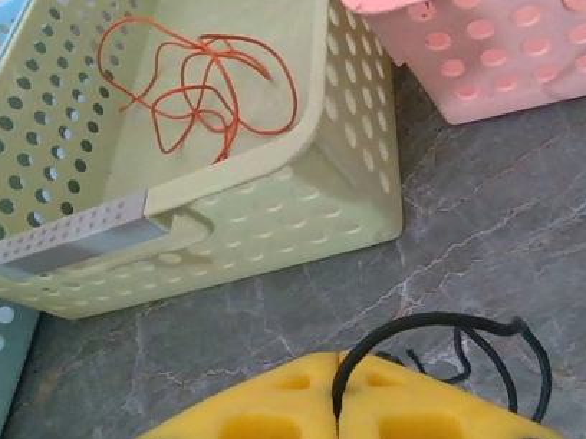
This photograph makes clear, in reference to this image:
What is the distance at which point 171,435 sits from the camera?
0.071m

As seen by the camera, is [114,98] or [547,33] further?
[114,98]

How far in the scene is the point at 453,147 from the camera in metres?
0.227

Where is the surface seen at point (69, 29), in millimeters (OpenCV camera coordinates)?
(-142, -122, 359)

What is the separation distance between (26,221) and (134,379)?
10.4 centimetres

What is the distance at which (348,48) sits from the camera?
0.203 m

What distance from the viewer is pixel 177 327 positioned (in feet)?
0.880

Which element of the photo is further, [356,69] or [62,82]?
[62,82]

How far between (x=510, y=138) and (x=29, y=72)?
268mm

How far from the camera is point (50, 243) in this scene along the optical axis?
20.1cm

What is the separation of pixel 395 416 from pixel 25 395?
0.931ft

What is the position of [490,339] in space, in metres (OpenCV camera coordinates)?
(0.066, 0.040, 0.185)

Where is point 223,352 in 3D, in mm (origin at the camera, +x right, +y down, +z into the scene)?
(-29, 56, 247)

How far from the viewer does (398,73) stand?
26.3cm

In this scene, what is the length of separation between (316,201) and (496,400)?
8.5 cm

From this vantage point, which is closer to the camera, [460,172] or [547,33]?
[547,33]

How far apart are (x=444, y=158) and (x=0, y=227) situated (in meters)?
0.219

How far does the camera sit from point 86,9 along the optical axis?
37.4cm

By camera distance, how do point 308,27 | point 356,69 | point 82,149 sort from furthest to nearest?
point 82,149
point 308,27
point 356,69

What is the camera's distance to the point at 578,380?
0.165 m

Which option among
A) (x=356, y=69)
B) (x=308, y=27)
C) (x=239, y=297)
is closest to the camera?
(x=356, y=69)

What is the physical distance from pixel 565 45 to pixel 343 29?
0.254ft

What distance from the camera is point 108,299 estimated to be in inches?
10.85
